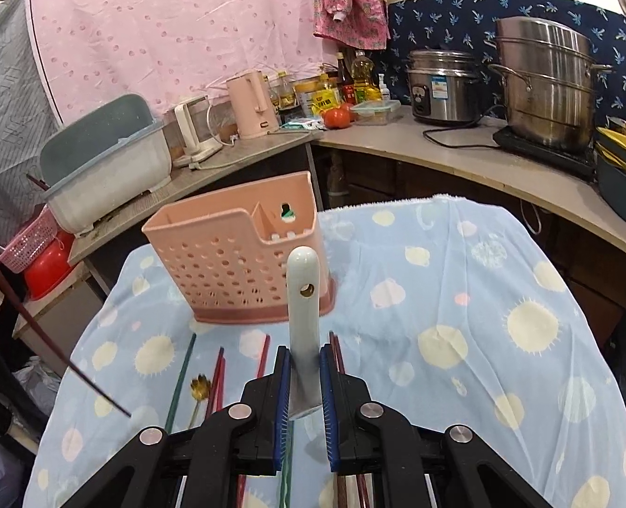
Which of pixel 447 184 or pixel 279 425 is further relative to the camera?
pixel 447 184

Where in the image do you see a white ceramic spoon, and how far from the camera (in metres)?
(304, 297), 0.104 metres

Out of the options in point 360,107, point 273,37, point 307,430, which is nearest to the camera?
point 307,430

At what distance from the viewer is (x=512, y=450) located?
15.1cm

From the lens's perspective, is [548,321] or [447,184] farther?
[447,184]

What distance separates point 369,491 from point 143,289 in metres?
0.453

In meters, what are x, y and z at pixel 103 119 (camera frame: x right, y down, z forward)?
(-0.645, -0.447, 0.662)

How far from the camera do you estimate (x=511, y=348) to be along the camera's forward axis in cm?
22.7

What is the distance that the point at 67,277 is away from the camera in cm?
63.9

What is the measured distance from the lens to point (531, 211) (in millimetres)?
473

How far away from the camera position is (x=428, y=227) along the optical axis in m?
0.399

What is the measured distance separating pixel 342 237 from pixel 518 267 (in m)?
0.251

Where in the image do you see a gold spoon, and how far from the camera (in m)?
(199, 386), 0.265 m

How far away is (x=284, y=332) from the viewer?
314 millimetres

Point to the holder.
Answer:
(234, 260)

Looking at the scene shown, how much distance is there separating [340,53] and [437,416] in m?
1.292

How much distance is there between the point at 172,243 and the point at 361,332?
0.221 meters

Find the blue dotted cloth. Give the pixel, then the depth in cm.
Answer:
(468, 344), 24.5 cm

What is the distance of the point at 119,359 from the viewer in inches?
12.71

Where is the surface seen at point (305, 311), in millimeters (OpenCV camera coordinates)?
(-3, 21, 104)

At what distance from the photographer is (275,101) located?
3.577 ft
